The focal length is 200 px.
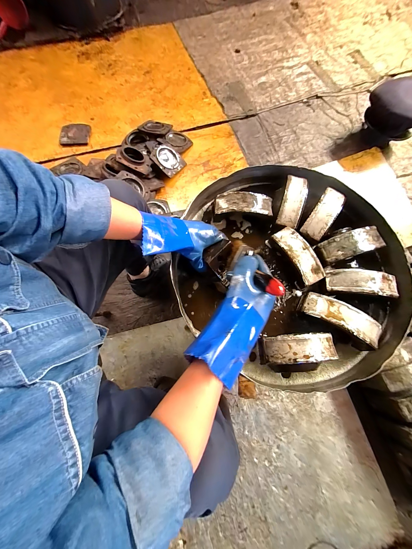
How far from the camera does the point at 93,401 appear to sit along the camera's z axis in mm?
212

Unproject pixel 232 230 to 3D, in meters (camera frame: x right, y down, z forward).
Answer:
(0.078, -0.132, 0.608)

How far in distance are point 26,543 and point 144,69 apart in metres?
2.433

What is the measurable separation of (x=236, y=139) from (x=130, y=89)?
3.151 feet

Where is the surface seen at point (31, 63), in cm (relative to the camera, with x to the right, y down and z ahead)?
(-148.8, -180.3, 173.9)

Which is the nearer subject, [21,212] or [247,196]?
[21,212]

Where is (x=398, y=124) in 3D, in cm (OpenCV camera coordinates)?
(99.5, -77.6, 105.4)

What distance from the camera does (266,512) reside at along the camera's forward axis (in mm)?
673

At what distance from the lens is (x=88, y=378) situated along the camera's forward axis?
0.220 m

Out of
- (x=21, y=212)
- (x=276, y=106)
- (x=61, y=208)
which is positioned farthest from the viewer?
(x=276, y=106)

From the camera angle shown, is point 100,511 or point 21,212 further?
point 21,212

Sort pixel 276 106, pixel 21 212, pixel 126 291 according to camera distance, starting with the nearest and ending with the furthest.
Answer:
1. pixel 21 212
2. pixel 126 291
3. pixel 276 106

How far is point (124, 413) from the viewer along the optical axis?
34.8 centimetres

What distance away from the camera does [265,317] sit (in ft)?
1.099

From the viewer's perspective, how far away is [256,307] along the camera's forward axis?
32.6cm

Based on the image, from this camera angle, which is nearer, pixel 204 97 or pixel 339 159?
pixel 339 159

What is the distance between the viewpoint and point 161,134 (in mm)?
1213

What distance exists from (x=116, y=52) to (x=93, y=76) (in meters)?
0.492

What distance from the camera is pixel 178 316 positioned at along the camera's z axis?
84.4 centimetres

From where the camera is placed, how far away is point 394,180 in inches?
44.71

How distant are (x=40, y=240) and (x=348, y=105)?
1946 mm

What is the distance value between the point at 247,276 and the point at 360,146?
4.561 feet

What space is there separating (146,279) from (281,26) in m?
2.628
